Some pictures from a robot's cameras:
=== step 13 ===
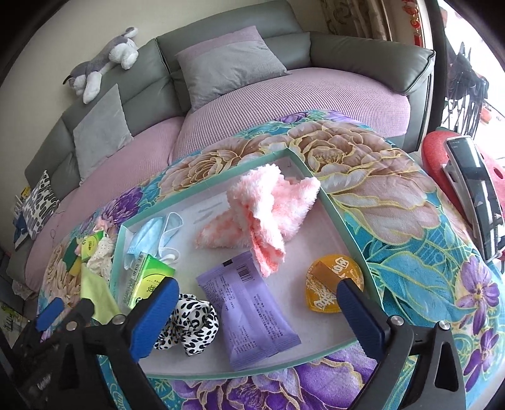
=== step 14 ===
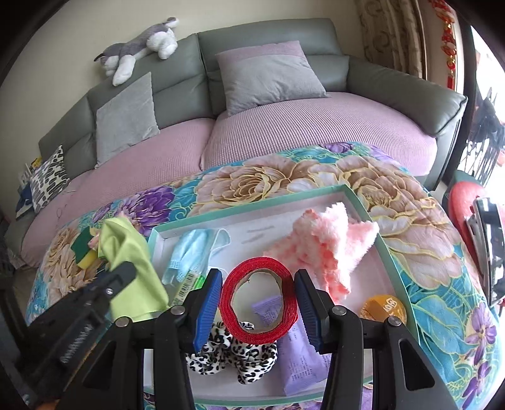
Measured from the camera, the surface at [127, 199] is 40.4 cm away.
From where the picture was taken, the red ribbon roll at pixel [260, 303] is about 18.1 cm away.
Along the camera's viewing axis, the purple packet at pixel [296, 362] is 13.1 cm out.
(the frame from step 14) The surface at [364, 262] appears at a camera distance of 19.4 cm.
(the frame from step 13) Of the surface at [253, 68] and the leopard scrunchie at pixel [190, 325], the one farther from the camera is the surface at [253, 68].
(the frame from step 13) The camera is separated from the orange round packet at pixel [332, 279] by 14.0 cm.
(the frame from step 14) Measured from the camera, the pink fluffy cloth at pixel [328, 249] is 15.6 cm away.
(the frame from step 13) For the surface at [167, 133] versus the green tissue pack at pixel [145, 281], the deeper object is the surface at [167, 133].
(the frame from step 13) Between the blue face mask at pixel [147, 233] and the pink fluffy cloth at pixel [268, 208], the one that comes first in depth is the pink fluffy cloth.
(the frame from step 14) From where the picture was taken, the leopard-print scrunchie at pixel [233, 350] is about 13.6 cm away.
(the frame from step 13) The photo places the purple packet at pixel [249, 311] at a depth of 14.8 cm.
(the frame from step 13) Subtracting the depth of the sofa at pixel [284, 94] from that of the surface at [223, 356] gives -31.3 cm.
